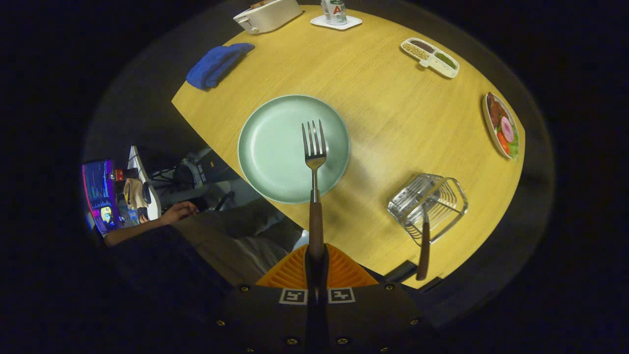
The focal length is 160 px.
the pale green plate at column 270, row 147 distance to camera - 288 millimeters
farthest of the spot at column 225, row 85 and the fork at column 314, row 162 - The spot at column 225, row 85
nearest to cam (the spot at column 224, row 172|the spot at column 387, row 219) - The spot at column 387, row 219
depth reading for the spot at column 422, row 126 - 245 millimeters
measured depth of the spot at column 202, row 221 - 343 millimeters
